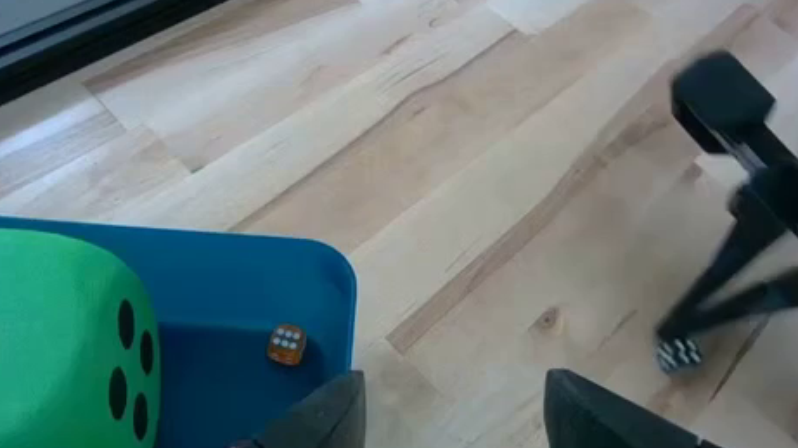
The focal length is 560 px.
If a robot sorting these two by position mixed up its rule and ordered them left-to-right instead of right-to-left, which comes first, the tiny orange-brown die at [289, 338] or the big green die at [6, 350]?

The big green die

Suppose scene points in front of the lens get negative z values. Which object's z is the minimum of the two, the big green die at [6, 350] or the tiny orange-brown die at [289, 338]?

The tiny orange-brown die

Which sits closer to the frame's left border: the tiny orange-brown die at [289, 338] or the big green die at [6, 350]?

The big green die

To get the big green die at [6, 350] sharp after focusing on the tiny orange-brown die at [289, 338], would the focus have to move farther out?

No

